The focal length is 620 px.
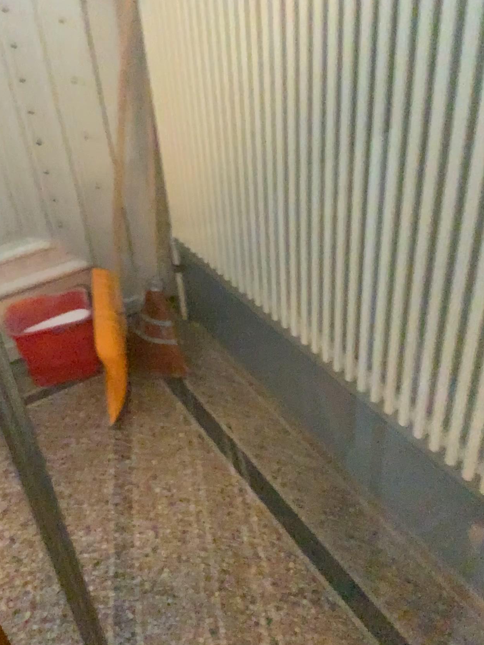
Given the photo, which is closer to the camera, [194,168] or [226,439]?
[194,168]

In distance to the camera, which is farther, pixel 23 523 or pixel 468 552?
pixel 23 523

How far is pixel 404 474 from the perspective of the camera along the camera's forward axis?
0.97 metres

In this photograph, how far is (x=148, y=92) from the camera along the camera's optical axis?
6.38 ft

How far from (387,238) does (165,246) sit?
1.60m

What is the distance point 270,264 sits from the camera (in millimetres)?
1676

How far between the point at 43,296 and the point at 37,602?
3.33ft

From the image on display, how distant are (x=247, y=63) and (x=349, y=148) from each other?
534 millimetres

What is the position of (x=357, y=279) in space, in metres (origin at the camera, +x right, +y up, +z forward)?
(0.24, 0.09, 1.31)

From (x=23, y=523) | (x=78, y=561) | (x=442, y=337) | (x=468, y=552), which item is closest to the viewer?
(x=442, y=337)

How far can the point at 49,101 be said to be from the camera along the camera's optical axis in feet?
6.71

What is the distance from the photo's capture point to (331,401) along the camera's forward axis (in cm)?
175

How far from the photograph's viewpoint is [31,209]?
7.26 ft

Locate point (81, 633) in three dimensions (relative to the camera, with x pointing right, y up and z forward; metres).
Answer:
(-0.21, -0.41, 0.83)

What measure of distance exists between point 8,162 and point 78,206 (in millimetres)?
322

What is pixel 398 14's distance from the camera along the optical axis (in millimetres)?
969

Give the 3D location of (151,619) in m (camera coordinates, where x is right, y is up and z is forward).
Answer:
(-0.22, -0.73, 1.54)

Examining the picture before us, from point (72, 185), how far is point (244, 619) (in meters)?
1.56

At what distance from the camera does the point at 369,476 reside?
129cm

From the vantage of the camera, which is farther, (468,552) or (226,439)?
(226,439)

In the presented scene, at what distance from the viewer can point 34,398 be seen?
7.45 feet

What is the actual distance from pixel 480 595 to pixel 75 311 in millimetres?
1610

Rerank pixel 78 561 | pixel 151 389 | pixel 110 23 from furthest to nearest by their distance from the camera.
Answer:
pixel 151 389 > pixel 110 23 > pixel 78 561
